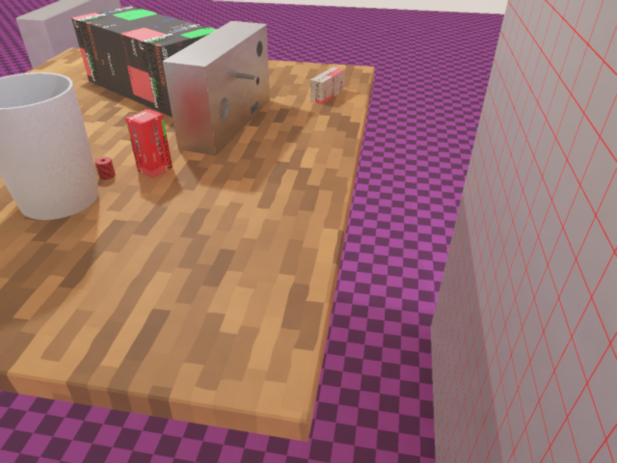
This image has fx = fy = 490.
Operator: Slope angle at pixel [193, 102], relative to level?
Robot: 90 deg.
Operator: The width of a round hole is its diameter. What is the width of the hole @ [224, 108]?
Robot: 0.031 meters.
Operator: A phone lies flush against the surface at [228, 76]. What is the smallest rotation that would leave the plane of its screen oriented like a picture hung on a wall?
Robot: 0 deg.
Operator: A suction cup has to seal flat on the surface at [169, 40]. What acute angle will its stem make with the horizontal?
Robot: 88 deg.
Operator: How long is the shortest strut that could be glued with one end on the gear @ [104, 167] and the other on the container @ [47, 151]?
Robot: 0.010 meters.
